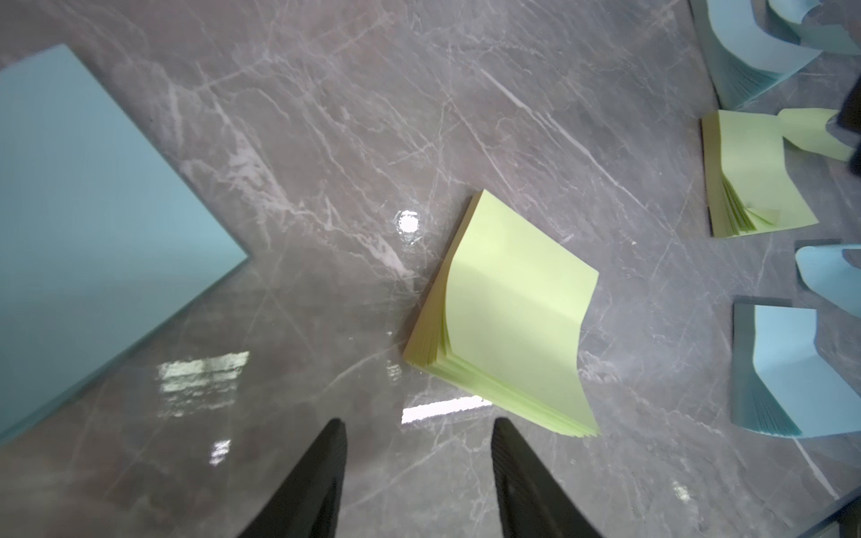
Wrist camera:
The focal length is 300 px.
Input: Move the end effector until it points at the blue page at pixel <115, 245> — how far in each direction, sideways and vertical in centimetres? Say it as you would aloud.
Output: nine centimetres to the left, five centimetres up
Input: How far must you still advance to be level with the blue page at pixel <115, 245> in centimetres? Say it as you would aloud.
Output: two centimetres
